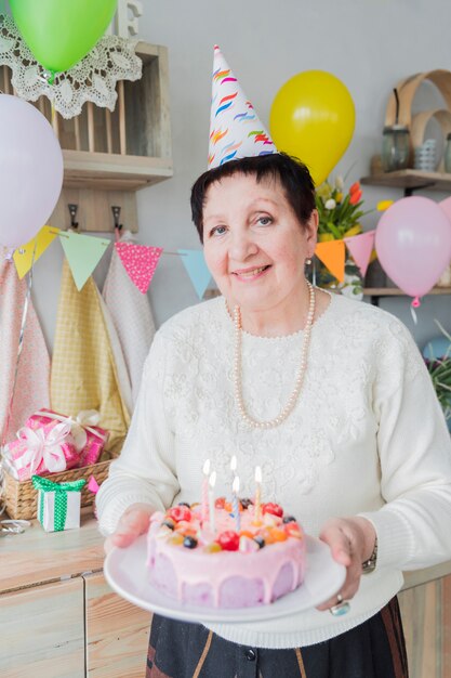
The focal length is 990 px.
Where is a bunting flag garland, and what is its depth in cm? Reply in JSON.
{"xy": [191, 258], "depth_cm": 202.0}
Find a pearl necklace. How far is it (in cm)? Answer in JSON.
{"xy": [299, 376], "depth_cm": 138.9}
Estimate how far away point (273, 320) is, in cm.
144.1
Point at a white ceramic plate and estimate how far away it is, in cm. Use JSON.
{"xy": [154, 600], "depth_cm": 109.9}
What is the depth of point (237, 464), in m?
1.352
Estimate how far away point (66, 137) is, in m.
1.969
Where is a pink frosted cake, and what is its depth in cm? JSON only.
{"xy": [225, 555], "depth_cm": 113.4}
